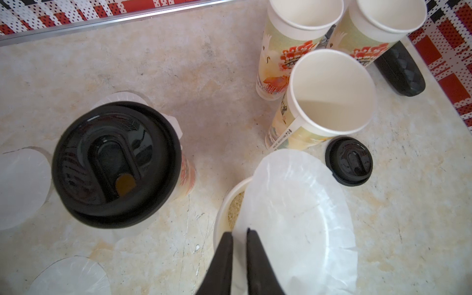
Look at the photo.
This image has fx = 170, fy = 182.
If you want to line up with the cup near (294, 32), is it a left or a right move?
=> Relative to the gripper, the cup near (294, 32) is on the right.
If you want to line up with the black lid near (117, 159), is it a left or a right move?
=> Relative to the gripper, the black lid near (117, 159) is on the left.
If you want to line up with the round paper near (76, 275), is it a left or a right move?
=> Relative to the gripper, the round paper near (76, 275) is on the left.
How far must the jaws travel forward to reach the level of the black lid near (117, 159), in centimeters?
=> Along the gripper's pointing direction, the black lid near (117, 159) lies ahead of the fingertips by 3.6 cm.
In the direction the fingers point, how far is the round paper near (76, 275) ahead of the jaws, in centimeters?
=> The forward distance from the fingertips along the gripper's axis to the round paper near (76, 275) is 7.6 cm.
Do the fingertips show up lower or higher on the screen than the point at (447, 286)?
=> In the photo, the fingertips appear higher than the point at (447, 286).
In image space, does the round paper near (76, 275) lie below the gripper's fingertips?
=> Yes.
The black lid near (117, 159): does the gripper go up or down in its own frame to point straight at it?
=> To aim directly at the black lid near (117, 159), the end effector must shift, in its own frame, up.
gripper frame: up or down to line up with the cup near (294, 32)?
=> In gripper coordinates, pointing straight at the cup near (294, 32) requires the gripper to move up.
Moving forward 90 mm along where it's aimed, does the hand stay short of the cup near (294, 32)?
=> Yes
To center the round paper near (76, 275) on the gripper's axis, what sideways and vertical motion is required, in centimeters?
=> Aligning the claw with the round paper near (76, 275) in the gripper frame takes 24.1 cm left and 18.5 cm down.
